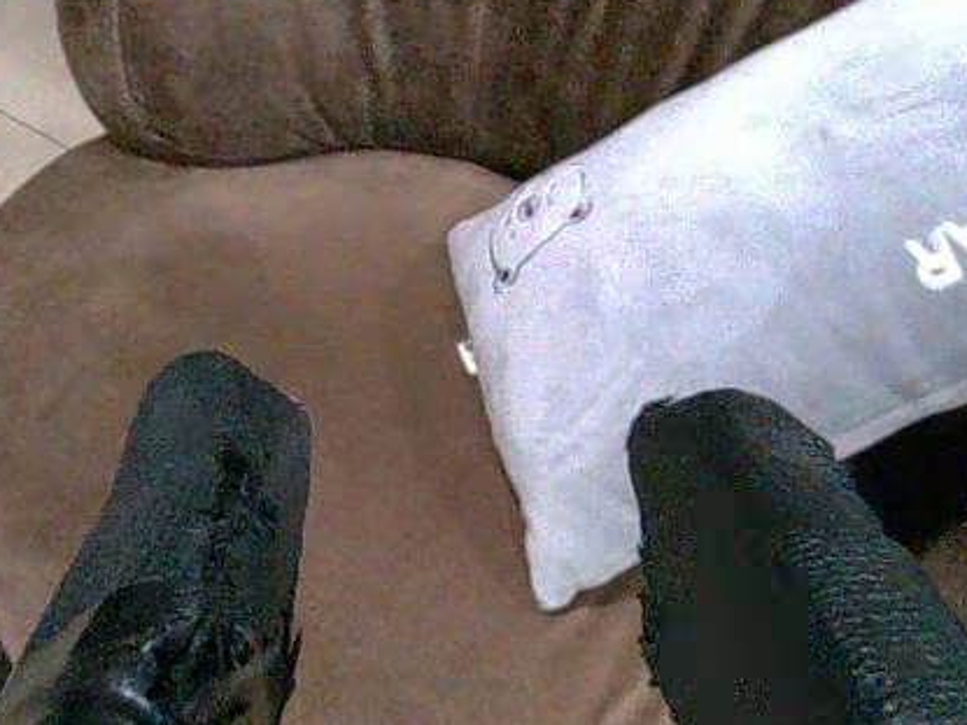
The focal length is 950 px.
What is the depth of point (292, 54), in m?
0.690
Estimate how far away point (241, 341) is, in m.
0.572
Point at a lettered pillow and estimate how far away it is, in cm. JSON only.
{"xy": [877, 227], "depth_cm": 40.0}
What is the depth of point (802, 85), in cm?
45.2
